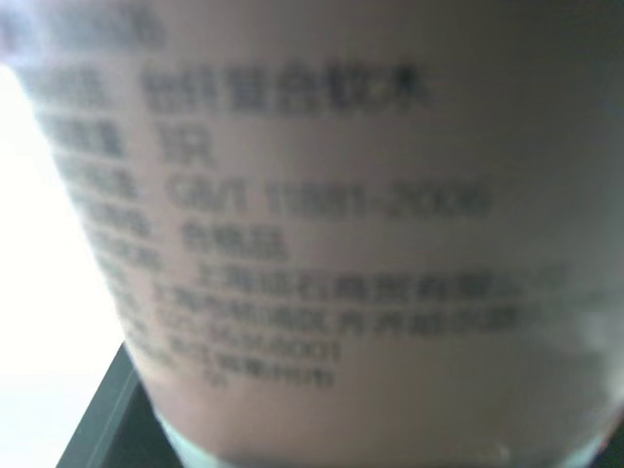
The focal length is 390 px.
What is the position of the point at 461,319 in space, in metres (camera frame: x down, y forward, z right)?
(0.011, 0.047, 0.018)

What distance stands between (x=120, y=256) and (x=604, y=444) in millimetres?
88

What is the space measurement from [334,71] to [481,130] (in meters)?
0.016

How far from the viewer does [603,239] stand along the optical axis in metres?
0.046

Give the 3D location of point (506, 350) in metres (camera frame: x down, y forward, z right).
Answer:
(0.016, 0.051, 0.026)

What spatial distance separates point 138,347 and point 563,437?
0.074 metres

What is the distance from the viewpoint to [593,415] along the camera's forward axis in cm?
6.2

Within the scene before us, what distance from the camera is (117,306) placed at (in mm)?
65

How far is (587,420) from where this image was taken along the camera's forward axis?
0.205ft

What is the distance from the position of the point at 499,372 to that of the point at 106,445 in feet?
0.207

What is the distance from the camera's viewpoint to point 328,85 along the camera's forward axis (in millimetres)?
38

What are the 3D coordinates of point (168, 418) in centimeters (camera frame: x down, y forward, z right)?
(3.5, 7.2, -2.8)

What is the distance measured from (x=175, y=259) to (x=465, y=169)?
0.125 ft

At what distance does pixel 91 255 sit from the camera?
0.062 m

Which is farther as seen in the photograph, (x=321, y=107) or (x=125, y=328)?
(x=125, y=328)

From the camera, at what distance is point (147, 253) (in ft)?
0.175

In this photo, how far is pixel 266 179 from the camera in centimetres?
4.2

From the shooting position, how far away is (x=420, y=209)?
1.66 inches

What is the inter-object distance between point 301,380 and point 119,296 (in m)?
0.033

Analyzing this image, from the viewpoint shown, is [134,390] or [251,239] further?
[134,390]

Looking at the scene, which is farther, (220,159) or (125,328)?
(125,328)
